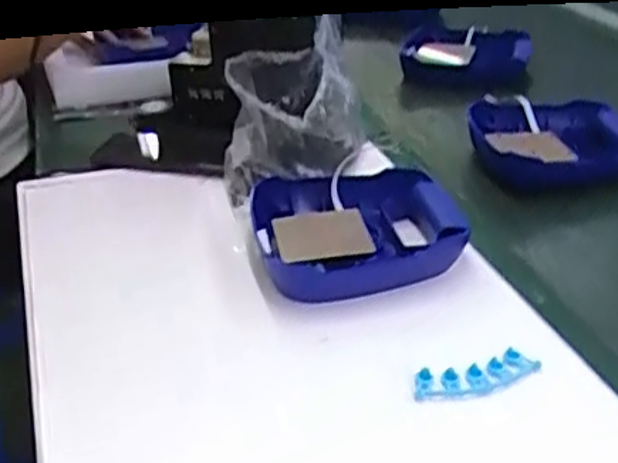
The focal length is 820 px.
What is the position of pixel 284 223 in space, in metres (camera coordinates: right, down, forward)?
(-0.022, -0.007, 0.748)

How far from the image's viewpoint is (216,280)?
113.5 centimetres

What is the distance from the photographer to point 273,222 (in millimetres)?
744

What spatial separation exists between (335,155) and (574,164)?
0.884 ft

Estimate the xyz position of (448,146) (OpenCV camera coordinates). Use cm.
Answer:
(16.6, -10.1, 96.9)

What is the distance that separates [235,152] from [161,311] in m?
0.413

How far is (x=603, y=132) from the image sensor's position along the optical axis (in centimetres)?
90.2

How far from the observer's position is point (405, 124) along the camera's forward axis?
3.308 feet

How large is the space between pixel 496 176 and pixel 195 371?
2.213ft

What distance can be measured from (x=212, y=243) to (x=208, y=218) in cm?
8.0

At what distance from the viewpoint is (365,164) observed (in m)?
0.828

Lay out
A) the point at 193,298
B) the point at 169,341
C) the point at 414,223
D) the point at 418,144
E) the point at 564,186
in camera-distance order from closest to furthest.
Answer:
the point at 414,223 < the point at 564,186 < the point at 418,144 < the point at 193,298 < the point at 169,341

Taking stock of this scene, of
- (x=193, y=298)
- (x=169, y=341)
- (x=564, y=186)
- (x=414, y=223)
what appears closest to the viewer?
(x=414, y=223)

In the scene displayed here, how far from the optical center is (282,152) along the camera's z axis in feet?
2.696

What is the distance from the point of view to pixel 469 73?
1.218 meters

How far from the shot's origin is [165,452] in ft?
5.003

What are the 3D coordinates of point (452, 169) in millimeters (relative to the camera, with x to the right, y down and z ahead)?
(169, -73, 961)

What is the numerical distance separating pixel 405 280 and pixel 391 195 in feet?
0.347

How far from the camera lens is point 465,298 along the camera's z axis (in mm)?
691

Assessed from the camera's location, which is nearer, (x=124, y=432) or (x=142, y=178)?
(x=142, y=178)

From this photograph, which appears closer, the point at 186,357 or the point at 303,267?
the point at 303,267

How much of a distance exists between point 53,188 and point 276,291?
1.007 feet
